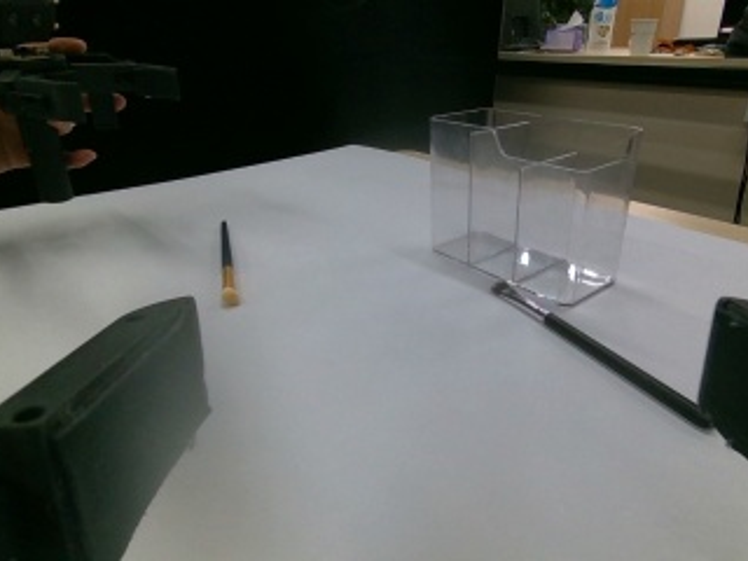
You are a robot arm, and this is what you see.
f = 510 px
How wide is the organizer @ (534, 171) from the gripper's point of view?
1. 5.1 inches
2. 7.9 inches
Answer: 1
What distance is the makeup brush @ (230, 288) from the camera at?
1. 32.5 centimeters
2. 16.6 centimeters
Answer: 1
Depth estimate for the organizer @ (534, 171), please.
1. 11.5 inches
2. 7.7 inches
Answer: 1
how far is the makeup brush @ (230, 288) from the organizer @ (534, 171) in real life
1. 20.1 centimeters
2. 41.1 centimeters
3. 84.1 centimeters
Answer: 1
